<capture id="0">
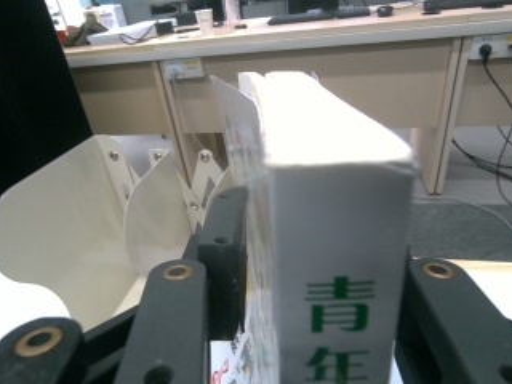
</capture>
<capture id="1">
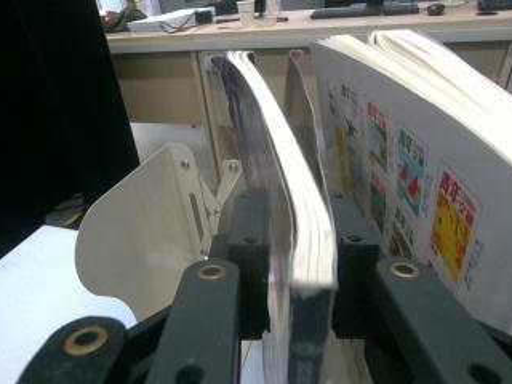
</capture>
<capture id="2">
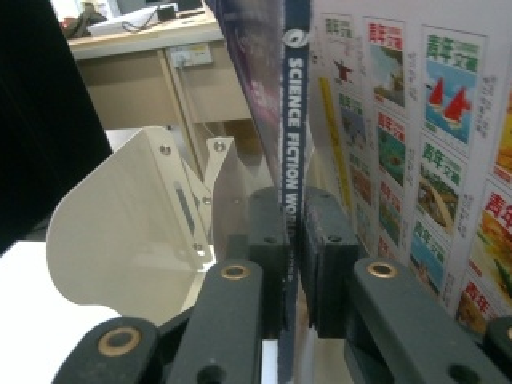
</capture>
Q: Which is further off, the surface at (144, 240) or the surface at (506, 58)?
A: The surface at (144, 240).
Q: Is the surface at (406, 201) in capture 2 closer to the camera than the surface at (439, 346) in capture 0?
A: No.
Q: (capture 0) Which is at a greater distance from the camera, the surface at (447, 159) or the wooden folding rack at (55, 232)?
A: The surface at (447, 159).
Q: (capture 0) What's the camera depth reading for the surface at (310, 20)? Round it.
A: 5 feet.
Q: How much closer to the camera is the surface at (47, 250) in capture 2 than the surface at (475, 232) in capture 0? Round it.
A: 4 feet.
